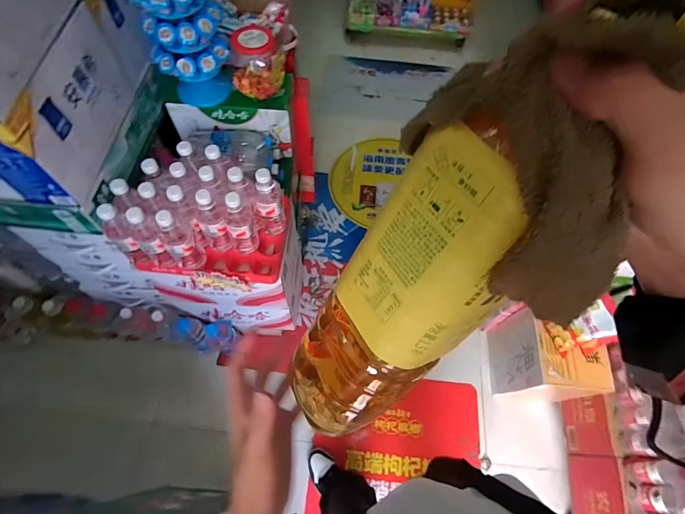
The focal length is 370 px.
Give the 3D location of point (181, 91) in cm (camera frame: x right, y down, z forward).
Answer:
(-42.9, -44.2, 99.9)

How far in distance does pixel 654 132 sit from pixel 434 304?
4.39 inches

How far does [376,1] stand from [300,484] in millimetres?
2435

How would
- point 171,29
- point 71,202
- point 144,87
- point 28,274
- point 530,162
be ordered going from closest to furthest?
point 530,162 < point 71,202 < point 171,29 < point 144,87 < point 28,274

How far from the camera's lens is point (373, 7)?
7.128 feet

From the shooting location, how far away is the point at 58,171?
67.4 centimetres

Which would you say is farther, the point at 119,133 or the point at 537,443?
the point at 537,443

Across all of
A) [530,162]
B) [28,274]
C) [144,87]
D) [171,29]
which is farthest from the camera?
[28,274]

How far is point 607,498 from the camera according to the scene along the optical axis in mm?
1075

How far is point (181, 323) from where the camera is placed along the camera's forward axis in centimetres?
123.3

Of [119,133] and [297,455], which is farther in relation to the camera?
[297,455]

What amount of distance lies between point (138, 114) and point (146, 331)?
2.425ft

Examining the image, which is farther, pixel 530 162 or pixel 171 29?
pixel 171 29

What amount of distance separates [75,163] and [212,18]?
44.9 centimetres

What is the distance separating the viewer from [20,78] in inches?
22.76

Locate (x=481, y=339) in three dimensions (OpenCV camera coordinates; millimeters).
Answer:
(560, 332, 1509)

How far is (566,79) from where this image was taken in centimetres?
14.1

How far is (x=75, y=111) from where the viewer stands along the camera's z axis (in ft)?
2.292

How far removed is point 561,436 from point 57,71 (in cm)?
166.4

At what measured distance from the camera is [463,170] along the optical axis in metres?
0.165

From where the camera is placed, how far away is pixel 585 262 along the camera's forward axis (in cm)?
15.7

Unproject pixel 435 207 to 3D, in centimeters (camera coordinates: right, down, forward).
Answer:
(4.5, -2.4, 17.8)

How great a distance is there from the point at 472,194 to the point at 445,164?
2.0 cm
